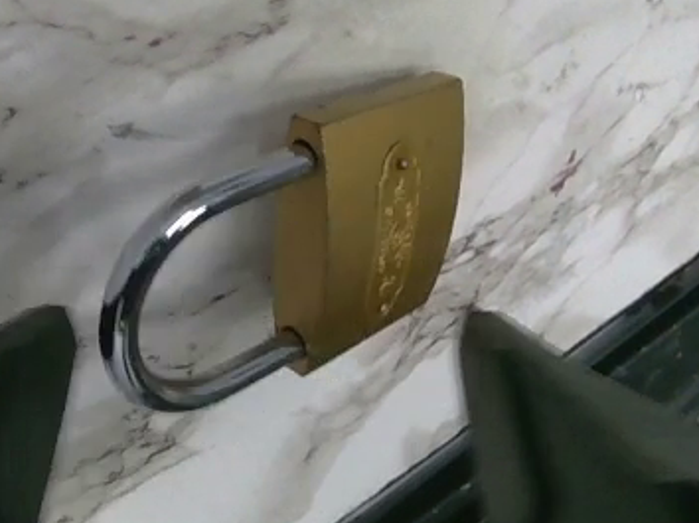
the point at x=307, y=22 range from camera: 175 millimeters.
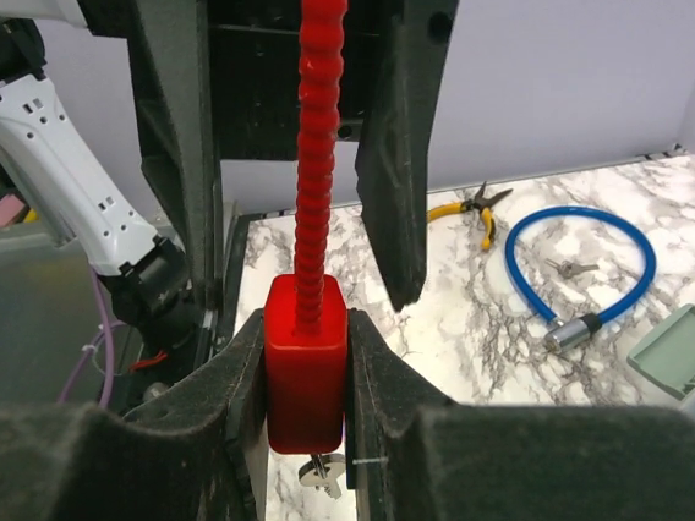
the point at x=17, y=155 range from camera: 417 millimeters.
